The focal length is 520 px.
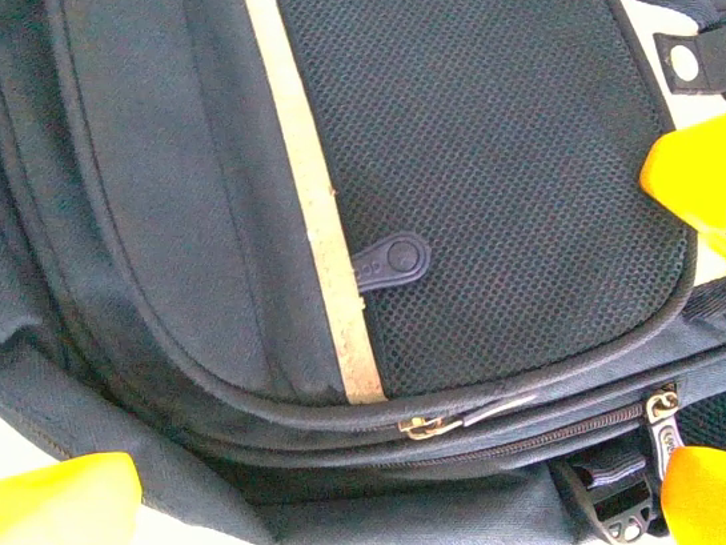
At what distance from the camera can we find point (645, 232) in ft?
0.517

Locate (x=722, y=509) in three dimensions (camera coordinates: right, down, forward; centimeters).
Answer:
(5.4, 3.5, 7.4)

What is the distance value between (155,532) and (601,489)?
0.563ft

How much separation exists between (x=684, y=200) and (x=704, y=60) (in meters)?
0.104

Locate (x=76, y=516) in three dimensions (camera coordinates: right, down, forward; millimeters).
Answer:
(-43, 36, 79)

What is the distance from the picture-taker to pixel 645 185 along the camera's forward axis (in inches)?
5.91

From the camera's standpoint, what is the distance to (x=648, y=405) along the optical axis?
172mm

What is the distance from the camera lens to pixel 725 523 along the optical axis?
0.073 meters

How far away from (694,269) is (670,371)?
40 mm

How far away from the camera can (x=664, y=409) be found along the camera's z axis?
17.1 centimetres

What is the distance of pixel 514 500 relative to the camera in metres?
0.172

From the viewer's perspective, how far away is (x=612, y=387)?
0.554 feet

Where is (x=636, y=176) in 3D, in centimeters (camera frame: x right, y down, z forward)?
(8.7, -3.1, 16.2)

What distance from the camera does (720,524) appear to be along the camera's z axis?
7.4 centimetres

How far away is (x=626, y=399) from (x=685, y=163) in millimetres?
84

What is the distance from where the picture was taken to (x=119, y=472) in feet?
0.294

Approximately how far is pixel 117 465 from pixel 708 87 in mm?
229
